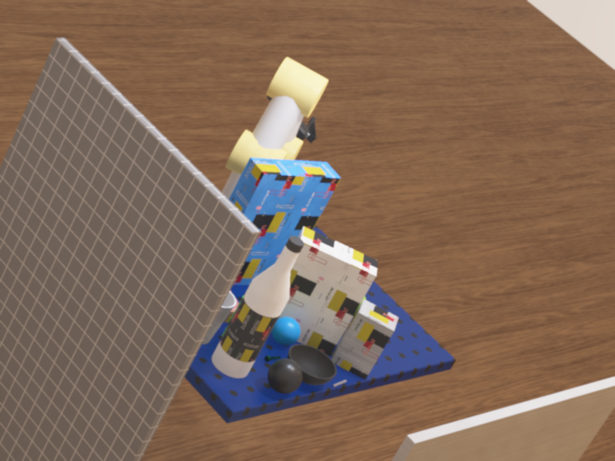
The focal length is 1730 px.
Question: What's the depth to the box at (364, 339)? [m] Return JSON.
Answer: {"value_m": 3.43}

Question: What's the depth to the ball at (286, 331)? [m] Return JSON.
Answer: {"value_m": 3.40}

Question: What's the depth to the spot at (573, 131)? [m] Return JSON.
Answer: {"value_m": 7.13}

